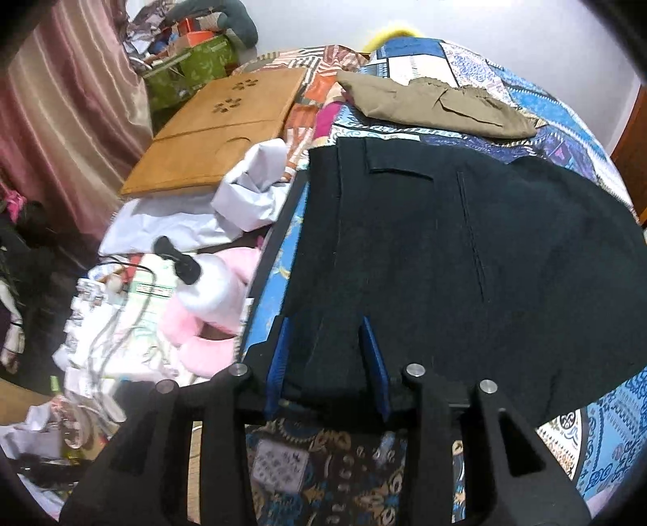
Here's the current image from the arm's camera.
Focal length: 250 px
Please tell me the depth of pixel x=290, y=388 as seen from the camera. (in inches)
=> 3.9
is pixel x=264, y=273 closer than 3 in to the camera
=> no
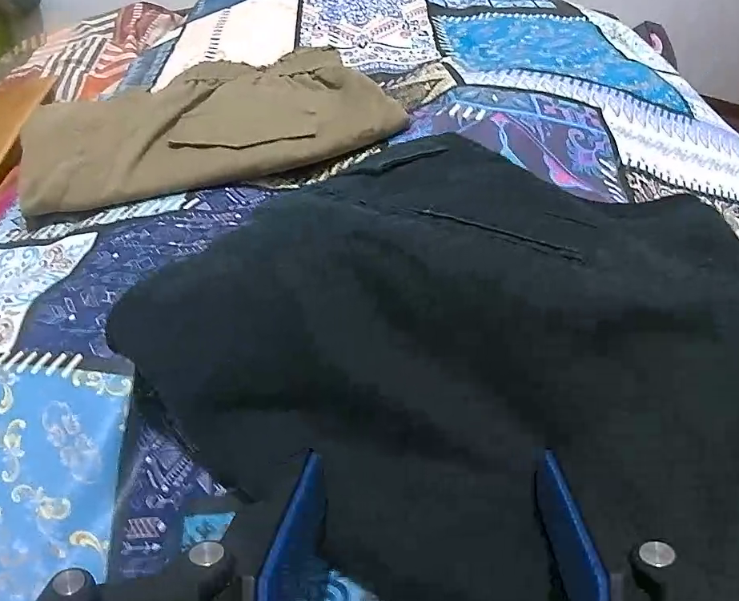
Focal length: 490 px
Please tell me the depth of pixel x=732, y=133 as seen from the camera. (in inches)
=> 16.7
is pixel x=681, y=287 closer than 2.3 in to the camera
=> no
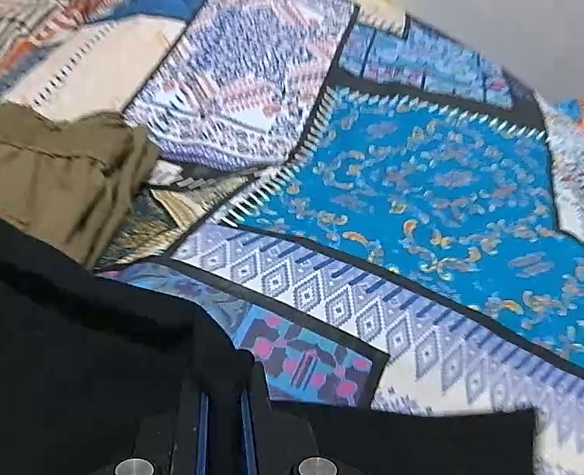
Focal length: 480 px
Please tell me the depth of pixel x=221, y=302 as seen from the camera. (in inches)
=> 9.2
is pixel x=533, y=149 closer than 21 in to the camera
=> yes
